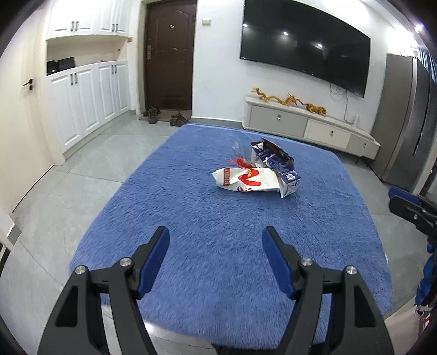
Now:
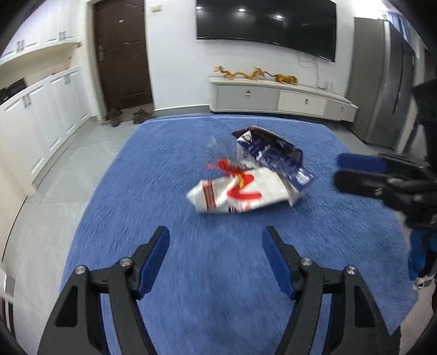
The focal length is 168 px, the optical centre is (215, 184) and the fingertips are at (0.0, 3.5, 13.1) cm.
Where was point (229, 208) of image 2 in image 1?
[238, 187]
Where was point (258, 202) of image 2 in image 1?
[258, 188]
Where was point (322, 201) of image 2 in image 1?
[308, 201]
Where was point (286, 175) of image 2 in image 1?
[279, 173]
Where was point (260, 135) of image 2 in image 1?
[269, 147]
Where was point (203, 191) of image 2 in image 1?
[223, 172]
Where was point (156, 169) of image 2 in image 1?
[191, 158]
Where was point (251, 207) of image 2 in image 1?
[253, 189]
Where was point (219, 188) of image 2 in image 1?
[234, 172]
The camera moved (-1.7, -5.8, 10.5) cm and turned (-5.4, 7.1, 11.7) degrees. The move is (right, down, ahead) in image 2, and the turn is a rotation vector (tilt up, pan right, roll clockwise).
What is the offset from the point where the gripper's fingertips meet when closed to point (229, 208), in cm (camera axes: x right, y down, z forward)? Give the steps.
Match in image 1: (238, 187)
Lens distortion: small
Corrected for the turn = (238, 187) rotated by (5.4, -7.1, -11.7) degrees = (216, 169)
Disparity in y = 169 − 208 = -39 px
Pixels from centre = 169 − 184 = -15 px
Depth = (focal length × move down − pixels from centre × move ahead) ÷ disparity = (168 × (-5.8) − (-15) × 10.5) ÷ (-39) = (-974.4 − (-157.5)) ÷ (-39) = -816.9 ÷ (-39) = 20.9 cm
Right of the camera = (x − centre x) × depth ÷ focal length = (229 − 215) × 20.9 ÷ 168 = 1.7 cm
Down from the camera = (y − centre y) × depth ÷ focal length = (208 − 184) × 20.9 ÷ 168 = 3.0 cm
From the fingertips = (right, down, depth) − fingertips = (1.7, 3.0, 20.9) − (0.0, 3.5, 13.1) = (1.7, -0.5, 7.8) cm
Between the fingers? no
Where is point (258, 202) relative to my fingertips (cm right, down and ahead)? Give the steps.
Match in image 1: (258, 188)
Lens distortion: small
Corrected for the turn = (258, 188) rotated by (5.4, -7.1, -11.7) degrees = (235, 166)
Disparity in y = 166 − 202 = -36 px
Pixels from centre = 166 − 184 = -18 px
Depth = (focal length × move down − pixels from centre × move ahead) ÷ disparity = (168 × (-5.8) − (-18) × 10.5) ÷ (-36) = (-974.4 − (-189)) ÷ (-36) = -785.4 ÷ (-36) = 21.8 cm
Right of the camera ≈ 5.7 cm
Down from the camera ≈ 2.5 cm
From the fingertips = (right, down, depth) − fingertips = (5.7, 2.5, 21.8) − (0.0, 3.5, 13.1) = (5.7, -1.0, 8.7) cm
Between the fingers? no
